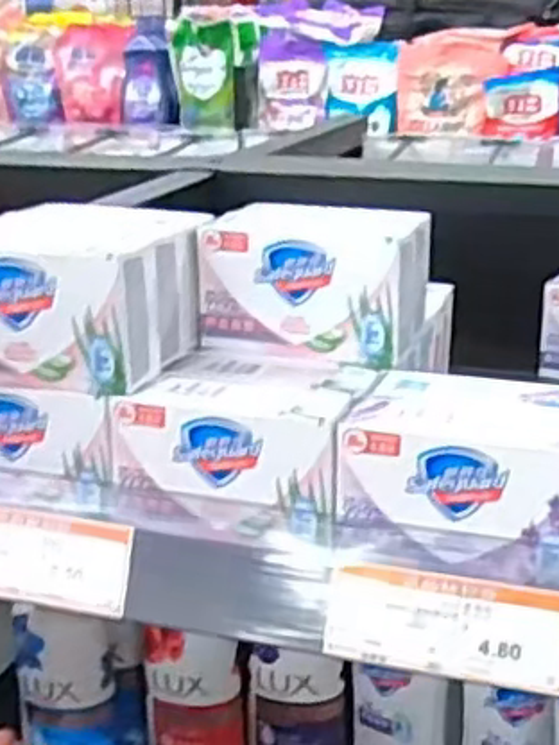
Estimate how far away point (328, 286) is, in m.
0.47
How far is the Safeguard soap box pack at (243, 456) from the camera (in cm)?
45.4
